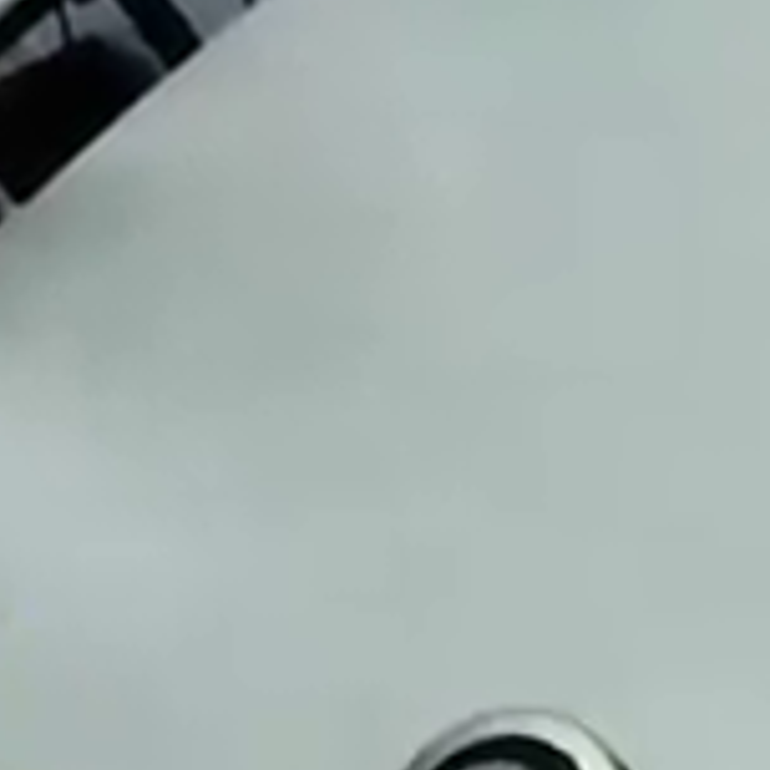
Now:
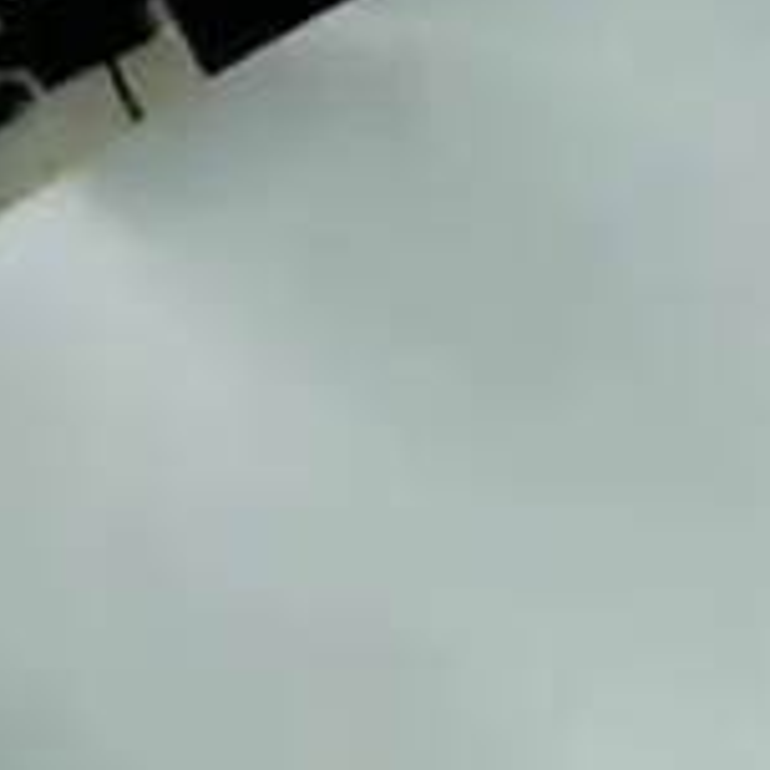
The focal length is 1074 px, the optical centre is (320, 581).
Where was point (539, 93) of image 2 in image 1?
[254, 159]
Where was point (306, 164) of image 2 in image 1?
[78, 273]
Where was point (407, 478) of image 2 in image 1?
[158, 476]
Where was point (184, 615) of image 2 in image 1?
[6, 628]
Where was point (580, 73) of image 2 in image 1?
[286, 132]
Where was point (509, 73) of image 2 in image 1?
[232, 150]
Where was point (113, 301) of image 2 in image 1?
out of view
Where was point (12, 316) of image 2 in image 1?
out of view
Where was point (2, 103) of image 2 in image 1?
out of view
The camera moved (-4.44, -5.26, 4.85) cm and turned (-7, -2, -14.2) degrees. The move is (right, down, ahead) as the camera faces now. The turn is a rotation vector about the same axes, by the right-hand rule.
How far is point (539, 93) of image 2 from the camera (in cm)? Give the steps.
Same point in image 1: (254, 159)
Lens distortion: too large to triangulate
Depth by eye ≈ 37.3 cm
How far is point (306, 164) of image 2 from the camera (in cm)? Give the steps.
Same point in image 1: (78, 273)
Lens distortion: too large to triangulate
Depth by eye ≈ 40.0 cm
